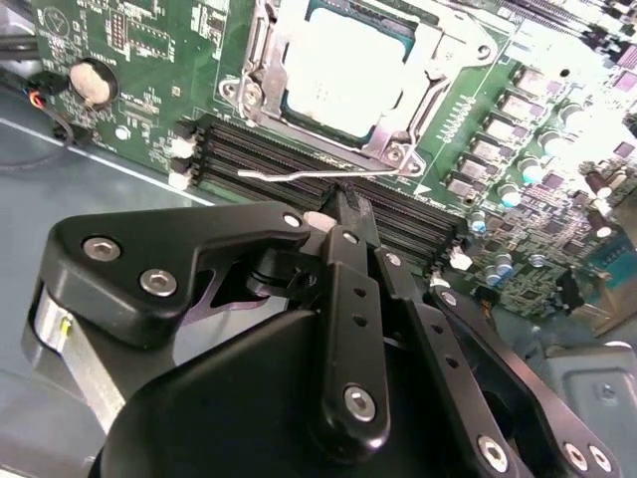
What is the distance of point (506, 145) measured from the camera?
0.17 m

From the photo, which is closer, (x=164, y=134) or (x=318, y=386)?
(x=318, y=386)

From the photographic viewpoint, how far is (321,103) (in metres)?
0.17

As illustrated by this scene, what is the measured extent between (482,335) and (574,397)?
0.09 metres

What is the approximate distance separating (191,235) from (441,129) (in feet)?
0.43

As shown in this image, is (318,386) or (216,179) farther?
(216,179)

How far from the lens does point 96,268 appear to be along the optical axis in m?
0.07

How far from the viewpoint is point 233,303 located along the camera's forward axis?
106 millimetres

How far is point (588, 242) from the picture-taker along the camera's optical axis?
19.6 centimetres

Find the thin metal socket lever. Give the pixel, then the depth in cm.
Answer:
[318, 173], 20.0 cm

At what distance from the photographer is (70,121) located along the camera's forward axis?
0.22 m

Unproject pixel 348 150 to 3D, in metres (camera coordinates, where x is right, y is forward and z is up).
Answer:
(0.015, 0.188, 0.041)

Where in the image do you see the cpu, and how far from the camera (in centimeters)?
(343, 59), 15.7 centimeters

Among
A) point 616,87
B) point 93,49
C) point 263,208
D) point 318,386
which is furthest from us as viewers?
point 93,49

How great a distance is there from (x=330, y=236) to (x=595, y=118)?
0.13 m

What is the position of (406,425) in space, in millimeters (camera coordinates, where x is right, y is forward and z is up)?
(17, 73, -35)

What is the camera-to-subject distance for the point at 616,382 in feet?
0.53

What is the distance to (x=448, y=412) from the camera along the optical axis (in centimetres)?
7.1

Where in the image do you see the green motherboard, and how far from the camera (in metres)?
(119, 59), 0.186 metres

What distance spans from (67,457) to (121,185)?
135 mm
